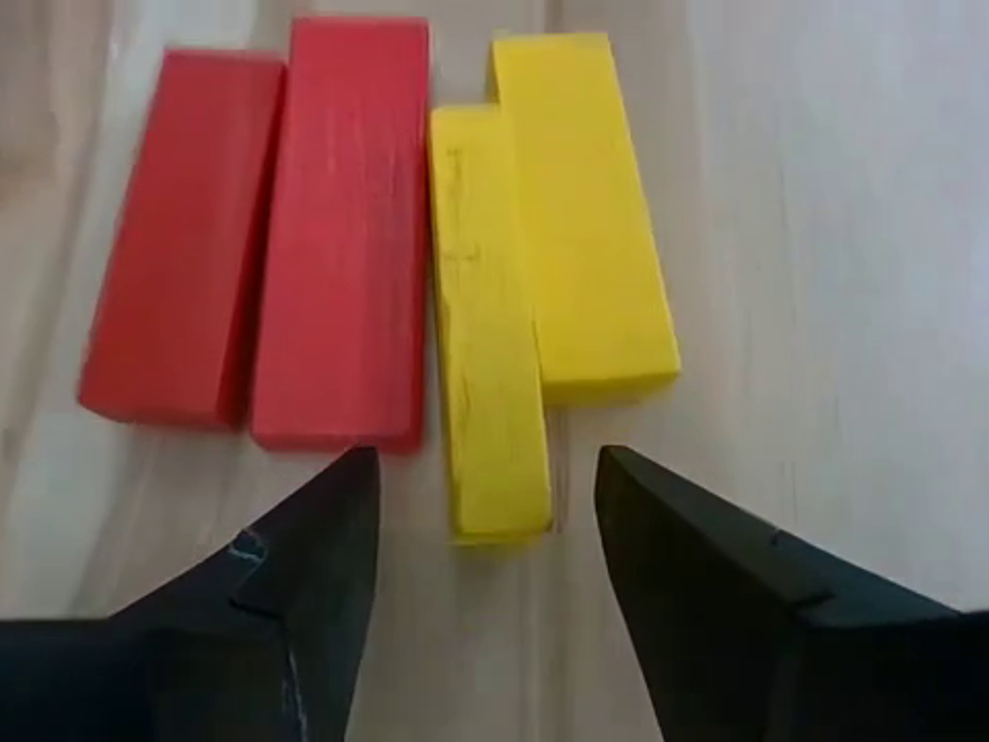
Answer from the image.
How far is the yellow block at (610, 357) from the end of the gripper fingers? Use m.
Roughly 0.029 meters.
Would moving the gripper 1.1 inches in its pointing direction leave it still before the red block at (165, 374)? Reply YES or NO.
NO.
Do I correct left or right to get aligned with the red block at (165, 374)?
Left.
